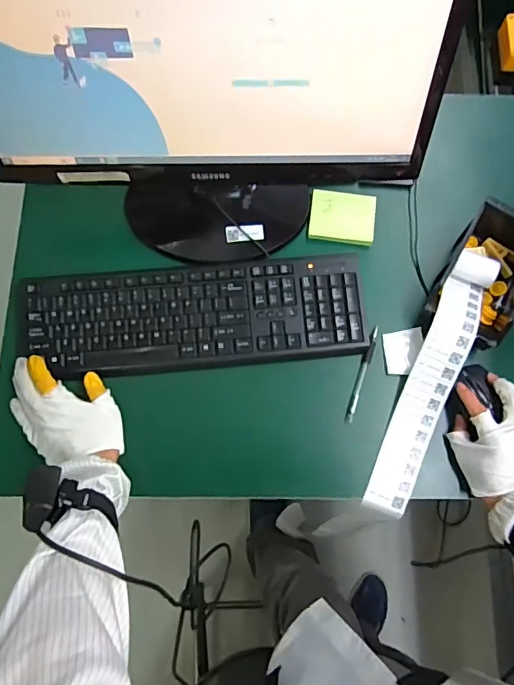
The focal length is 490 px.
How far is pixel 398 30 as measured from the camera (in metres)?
0.439

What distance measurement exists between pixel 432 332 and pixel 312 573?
462mm

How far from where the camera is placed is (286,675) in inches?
23.15

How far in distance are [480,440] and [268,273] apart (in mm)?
317

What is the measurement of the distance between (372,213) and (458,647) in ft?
3.163

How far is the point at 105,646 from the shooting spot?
346 millimetres

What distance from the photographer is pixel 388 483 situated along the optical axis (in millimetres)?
576

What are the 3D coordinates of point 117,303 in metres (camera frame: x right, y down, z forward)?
(-0.170, -0.048, 0.608)

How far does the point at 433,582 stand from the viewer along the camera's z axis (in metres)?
1.081

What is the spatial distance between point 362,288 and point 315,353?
108mm

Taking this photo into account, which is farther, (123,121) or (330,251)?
(330,251)

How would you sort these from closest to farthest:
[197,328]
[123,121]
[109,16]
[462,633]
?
[109,16] → [123,121] → [197,328] → [462,633]

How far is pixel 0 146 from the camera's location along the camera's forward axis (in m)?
0.535

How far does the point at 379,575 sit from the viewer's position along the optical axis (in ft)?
3.636

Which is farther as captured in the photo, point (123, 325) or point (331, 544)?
point (331, 544)

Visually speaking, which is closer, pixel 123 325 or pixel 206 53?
pixel 206 53

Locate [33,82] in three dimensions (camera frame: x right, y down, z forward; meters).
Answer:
(-0.214, -0.250, 0.481)

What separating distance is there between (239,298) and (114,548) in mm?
309

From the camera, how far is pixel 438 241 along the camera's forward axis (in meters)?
0.644

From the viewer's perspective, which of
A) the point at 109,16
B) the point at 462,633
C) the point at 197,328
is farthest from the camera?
the point at 462,633

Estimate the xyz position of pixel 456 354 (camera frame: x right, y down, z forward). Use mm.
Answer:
(234, 14, 564)

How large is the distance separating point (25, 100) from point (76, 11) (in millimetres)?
105

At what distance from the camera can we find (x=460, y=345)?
0.562 m
